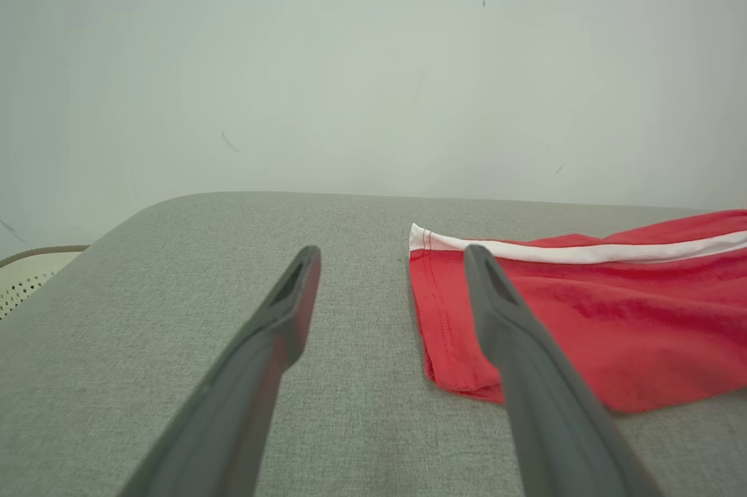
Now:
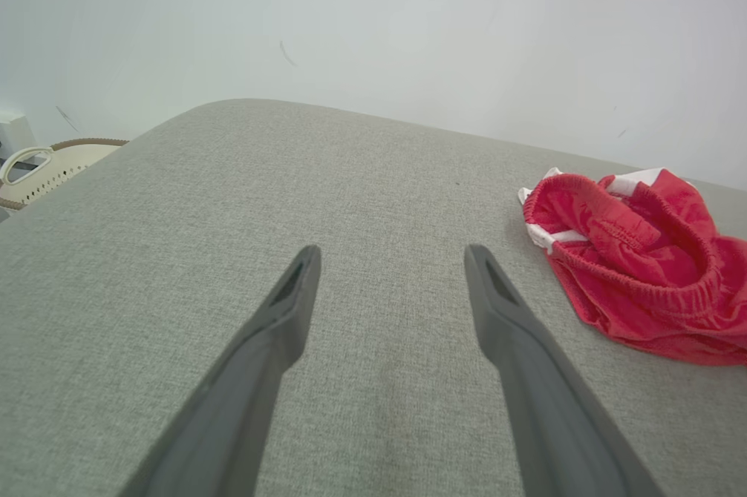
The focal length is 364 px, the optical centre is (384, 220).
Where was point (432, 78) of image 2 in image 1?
[373, 149]
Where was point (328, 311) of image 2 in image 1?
[273, 435]
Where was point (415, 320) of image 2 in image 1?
[362, 429]
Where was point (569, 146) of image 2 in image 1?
[512, 193]
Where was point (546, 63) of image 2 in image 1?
[474, 123]
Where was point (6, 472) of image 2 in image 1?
out of view
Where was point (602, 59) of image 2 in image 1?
[524, 113]
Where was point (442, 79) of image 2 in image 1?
[382, 150]
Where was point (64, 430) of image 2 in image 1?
out of view
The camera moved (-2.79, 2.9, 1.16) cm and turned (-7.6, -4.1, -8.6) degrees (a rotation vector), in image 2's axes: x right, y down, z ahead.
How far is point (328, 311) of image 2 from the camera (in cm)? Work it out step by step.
Match in image 1: (273, 435)
Lens distortion: small
Corrected for the turn = (273, 435) rotated by (7.6, 4.1, 8.6) degrees = (282, 356)
Shift in x = 282 - 328 = -46 px
Pixels from centre = 282 - 384 = -102 px
Depth = (focal length × move right - pixels from centre × move ahead) / shift = (364 × (-2.79) - (-102) × 1.16) / (-46) = (-1015.56 - (-118.32)) / (-46) = -897.24 / (-46) = 19.5 cm
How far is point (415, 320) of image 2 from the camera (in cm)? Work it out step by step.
Match in image 1: (362, 429)
Lens distortion: small
Corrected for the turn = (362, 429) rotated by (7.6, 4.1, 8.6) degrees = (363, 365)
Shift in x = 363 - 415 = -52 px
Pixels from centre = 363 - 384 = -21 px
Depth = (focal length × move right - pixels from centre × move ahead) / shift = (364 × (-2.79) - (-21) × 1.16) / (-52) = (-1015.56 - (-24.36)) / (-52) = -991.2 / (-52) = 19.1 cm
